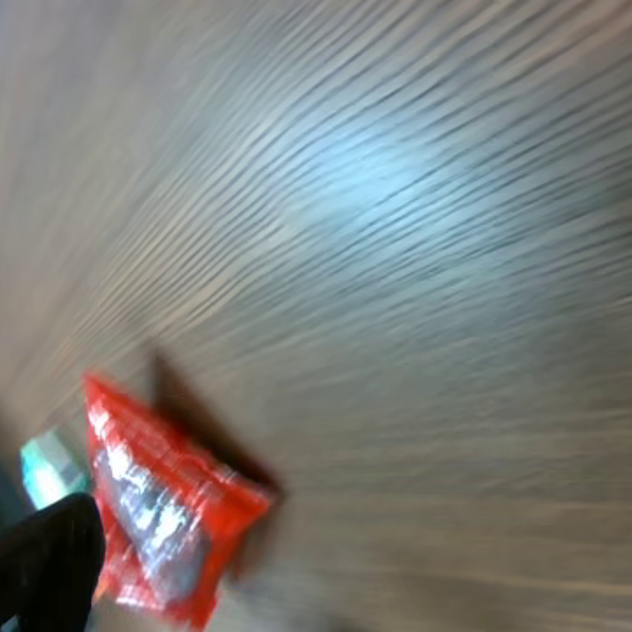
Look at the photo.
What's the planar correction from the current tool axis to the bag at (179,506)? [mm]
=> left by 88 millimetres, down by 111 millimetres
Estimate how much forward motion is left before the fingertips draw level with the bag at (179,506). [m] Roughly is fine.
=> 0.12 metres
